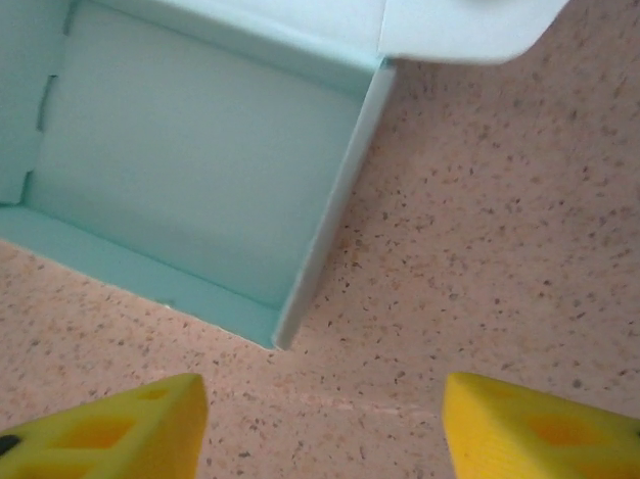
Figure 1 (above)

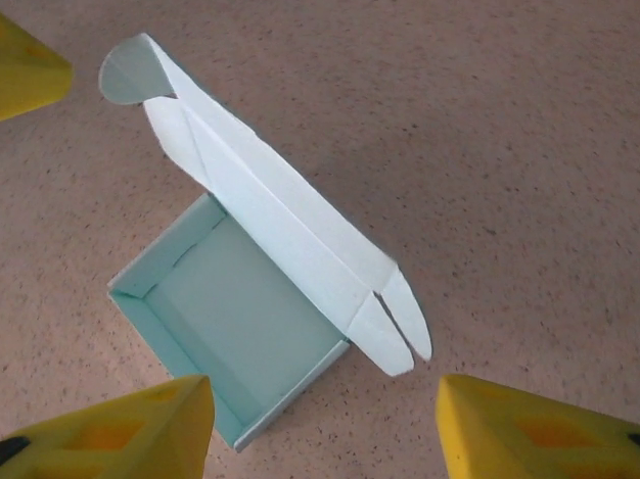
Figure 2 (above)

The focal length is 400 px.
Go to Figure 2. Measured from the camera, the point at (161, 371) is 31 centimeters away.
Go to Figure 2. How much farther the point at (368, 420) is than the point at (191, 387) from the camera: 20 centimeters.
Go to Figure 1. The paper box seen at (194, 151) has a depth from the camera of 18 centimeters.
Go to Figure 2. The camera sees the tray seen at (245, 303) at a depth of 32 centimeters.
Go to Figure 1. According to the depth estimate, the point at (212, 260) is 18 centimeters from the camera.
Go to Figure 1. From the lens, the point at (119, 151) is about 18 centimeters away.
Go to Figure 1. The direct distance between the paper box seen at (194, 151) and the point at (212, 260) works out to 5 centimeters.
